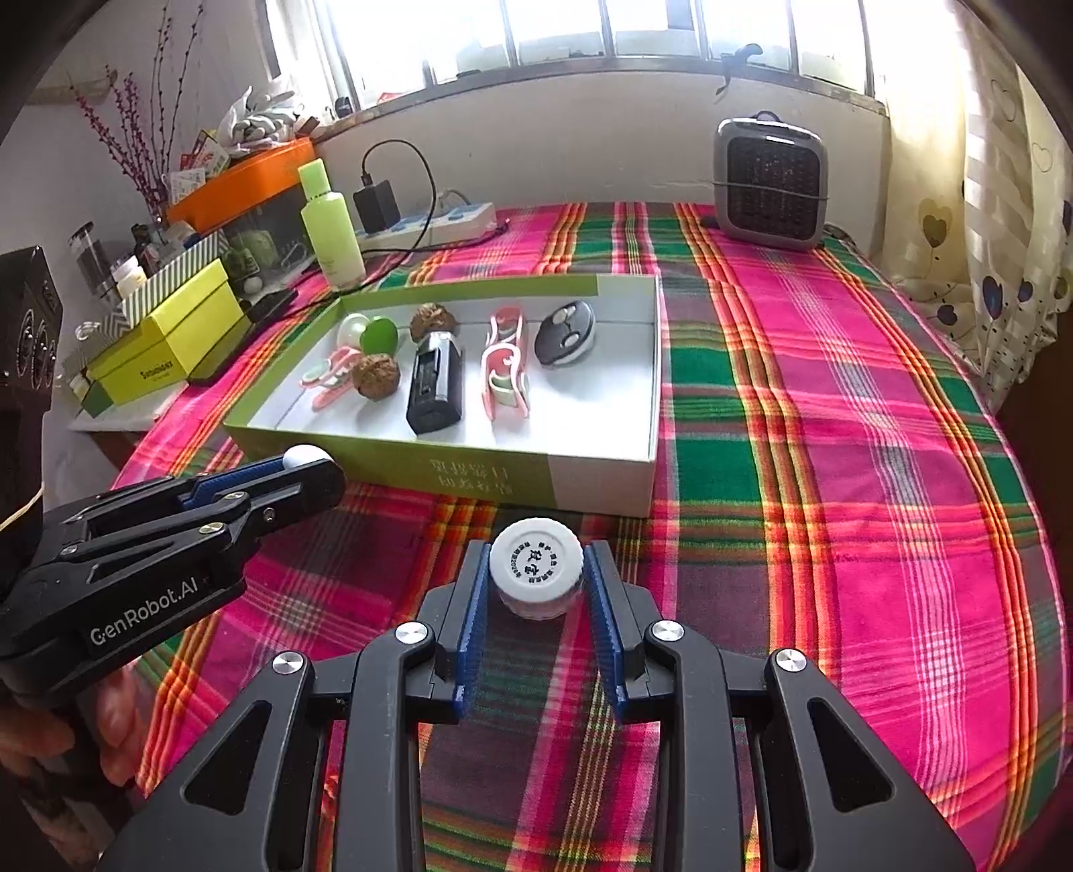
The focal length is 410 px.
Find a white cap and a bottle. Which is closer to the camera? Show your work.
White cap: pixel (534, 561), depth: about 11.2 cm
Bottle: pixel (326, 216), depth: about 34.4 cm
Comparison: 11.2 < 34.4
Closer: white cap
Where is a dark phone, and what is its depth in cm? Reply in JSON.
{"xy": [273, 304], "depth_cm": 39.2}
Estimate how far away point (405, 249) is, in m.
0.411
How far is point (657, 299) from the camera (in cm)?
21.7
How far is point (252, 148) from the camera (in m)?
0.371
